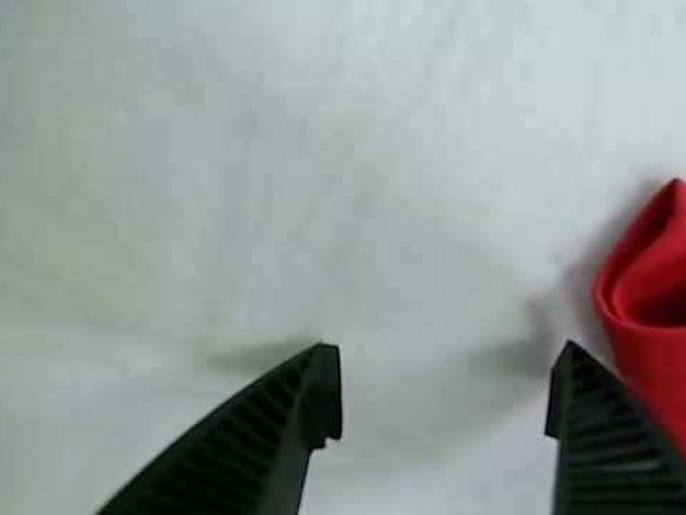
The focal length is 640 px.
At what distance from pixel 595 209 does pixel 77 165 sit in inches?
3.85

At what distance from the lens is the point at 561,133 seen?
0.121 meters

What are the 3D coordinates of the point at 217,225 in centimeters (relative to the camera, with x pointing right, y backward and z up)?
(-2.4, -12.3, 0.6)

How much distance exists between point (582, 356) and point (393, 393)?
37 mm

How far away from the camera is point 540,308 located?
126 millimetres

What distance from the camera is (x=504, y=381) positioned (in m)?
0.128

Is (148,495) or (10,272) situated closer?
(148,495)

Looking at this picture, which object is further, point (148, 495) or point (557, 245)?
point (557, 245)

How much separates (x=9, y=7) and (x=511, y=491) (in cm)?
13.2

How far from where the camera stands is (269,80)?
0.119 metres

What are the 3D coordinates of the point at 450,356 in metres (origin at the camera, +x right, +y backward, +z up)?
(0.021, -0.127, -0.020)

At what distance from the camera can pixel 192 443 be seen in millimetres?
99

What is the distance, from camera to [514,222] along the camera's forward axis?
123 mm

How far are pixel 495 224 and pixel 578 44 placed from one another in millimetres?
36

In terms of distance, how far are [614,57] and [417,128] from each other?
3.9 cm

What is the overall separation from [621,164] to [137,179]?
3.60 inches

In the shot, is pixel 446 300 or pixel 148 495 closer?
pixel 148 495

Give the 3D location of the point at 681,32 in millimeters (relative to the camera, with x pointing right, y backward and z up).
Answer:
(63, -118, 42)

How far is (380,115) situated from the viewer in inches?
4.72

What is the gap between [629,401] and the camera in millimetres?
104

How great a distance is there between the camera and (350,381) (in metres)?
0.127
